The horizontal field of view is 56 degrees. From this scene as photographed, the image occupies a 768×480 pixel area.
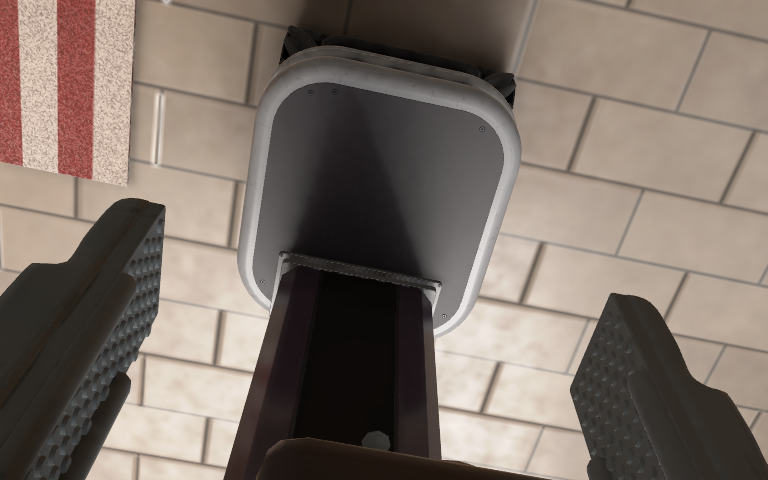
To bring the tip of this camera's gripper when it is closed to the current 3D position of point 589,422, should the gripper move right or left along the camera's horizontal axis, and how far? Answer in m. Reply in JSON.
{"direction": "right", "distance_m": 0.044}

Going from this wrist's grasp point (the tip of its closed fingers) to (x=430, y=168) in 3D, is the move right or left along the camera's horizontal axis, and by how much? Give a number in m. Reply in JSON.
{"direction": "right", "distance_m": 0.070}

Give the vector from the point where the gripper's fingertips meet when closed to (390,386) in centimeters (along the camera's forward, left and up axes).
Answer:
(76.7, -0.9, -17.5)

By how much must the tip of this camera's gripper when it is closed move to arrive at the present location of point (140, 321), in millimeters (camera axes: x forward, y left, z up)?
(-14, 48, -3)

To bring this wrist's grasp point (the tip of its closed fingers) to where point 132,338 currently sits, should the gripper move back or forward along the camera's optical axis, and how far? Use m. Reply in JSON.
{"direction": "back", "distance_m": 0.020}

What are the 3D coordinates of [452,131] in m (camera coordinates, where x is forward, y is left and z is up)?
(1.043, -0.099, 0.157)

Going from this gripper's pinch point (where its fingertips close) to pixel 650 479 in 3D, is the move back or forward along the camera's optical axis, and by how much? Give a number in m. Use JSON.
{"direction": "back", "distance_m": 0.036}

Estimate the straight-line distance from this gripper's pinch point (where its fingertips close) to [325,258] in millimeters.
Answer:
995

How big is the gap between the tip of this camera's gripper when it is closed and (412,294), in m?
0.977

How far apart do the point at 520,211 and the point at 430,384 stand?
52.1 cm

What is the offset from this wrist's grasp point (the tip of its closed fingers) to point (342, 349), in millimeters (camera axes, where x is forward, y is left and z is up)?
(813, 55, -134)

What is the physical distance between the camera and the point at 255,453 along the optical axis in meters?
0.780

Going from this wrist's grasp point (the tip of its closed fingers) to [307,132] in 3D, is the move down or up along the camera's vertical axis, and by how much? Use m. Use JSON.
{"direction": "up", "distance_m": 0.170}

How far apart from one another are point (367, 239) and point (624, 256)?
576mm

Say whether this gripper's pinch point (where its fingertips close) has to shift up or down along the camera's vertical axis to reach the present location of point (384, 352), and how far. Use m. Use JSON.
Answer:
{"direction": "down", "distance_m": 0.140}

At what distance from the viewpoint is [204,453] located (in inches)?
66.58

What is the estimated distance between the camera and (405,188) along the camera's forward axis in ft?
3.568

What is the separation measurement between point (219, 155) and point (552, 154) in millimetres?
614

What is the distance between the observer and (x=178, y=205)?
4.543 feet

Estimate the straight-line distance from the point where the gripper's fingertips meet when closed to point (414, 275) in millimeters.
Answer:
1004
